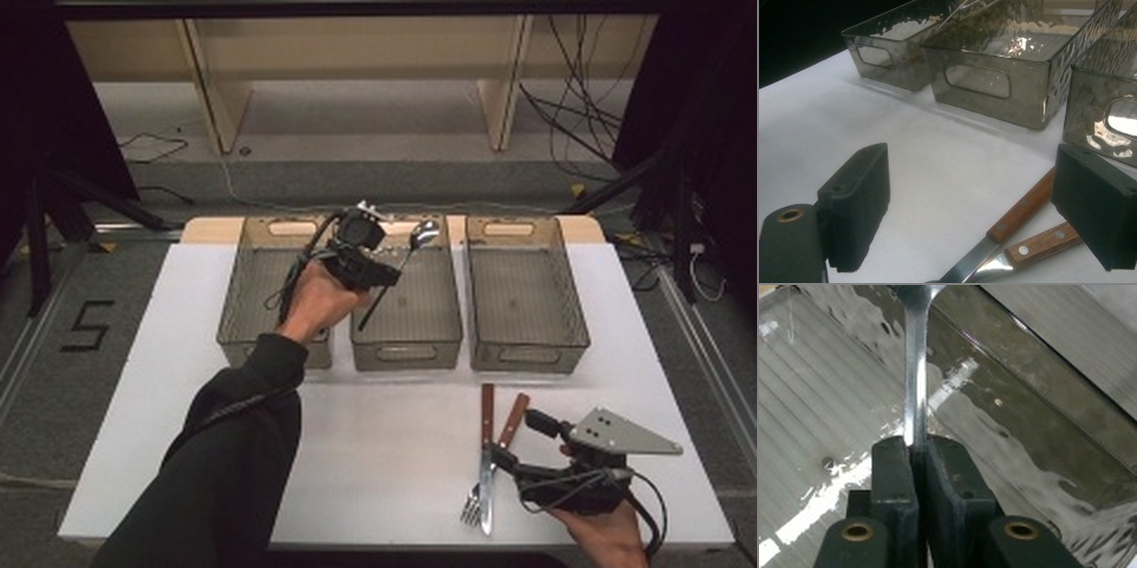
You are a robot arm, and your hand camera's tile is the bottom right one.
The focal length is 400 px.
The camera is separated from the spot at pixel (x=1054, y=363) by 20 cm.
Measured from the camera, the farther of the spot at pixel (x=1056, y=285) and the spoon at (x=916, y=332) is the spot at pixel (x=1056, y=285).
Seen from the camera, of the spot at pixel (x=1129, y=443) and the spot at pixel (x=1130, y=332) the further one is the spot at pixel (x=1130, y=332).
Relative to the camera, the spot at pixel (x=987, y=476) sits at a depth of 25 cm.
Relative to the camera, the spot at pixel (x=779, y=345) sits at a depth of 26 cm.
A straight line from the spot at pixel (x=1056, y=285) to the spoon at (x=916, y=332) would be 28 cm long.
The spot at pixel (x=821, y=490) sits 22 cm from the camera.
